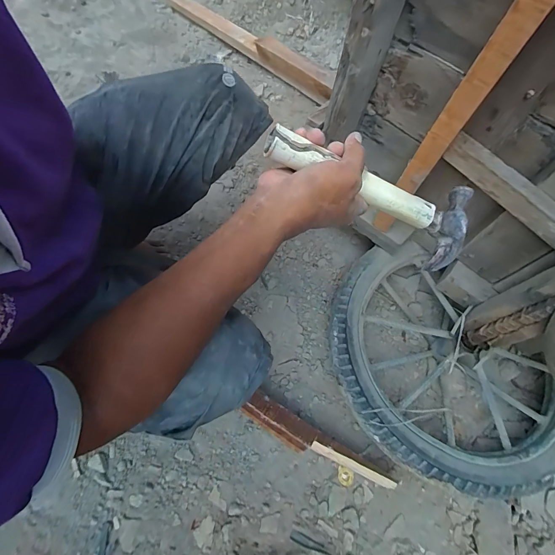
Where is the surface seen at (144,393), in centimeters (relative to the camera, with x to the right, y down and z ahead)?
(-11.0, 9.5, 26.8)

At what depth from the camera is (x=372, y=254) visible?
0.749 metres

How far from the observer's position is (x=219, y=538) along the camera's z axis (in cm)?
60.4

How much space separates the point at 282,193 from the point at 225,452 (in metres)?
0.586

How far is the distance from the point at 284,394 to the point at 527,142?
25.20 inches

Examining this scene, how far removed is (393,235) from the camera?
706mm

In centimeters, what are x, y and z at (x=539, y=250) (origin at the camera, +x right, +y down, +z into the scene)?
(44.3, -4.5, 54.8)

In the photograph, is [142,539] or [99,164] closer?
[99,164]

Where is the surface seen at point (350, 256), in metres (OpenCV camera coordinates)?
(0.193, -0.055, 0.855)

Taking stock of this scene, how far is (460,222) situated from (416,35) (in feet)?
1.227

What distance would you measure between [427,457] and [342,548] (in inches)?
9.58

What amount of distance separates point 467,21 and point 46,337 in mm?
674

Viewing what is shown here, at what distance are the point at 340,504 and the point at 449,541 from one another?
230 millimetres

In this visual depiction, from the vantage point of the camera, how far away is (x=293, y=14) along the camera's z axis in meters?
1.181

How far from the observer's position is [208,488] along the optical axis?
2.079ft

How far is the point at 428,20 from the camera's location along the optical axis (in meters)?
0.507

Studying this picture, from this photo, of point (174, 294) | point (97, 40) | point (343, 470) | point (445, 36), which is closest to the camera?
point (174, 294)

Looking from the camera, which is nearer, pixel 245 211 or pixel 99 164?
pixel 245 211

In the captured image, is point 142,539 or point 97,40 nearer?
point 142,539

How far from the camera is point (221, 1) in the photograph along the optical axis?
4.004 feet

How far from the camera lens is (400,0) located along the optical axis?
1.571 ft

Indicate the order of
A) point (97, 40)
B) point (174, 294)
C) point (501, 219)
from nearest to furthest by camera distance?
point (174, 294) → point (501, 219) → point (97, 40)

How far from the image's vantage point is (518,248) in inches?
22.78
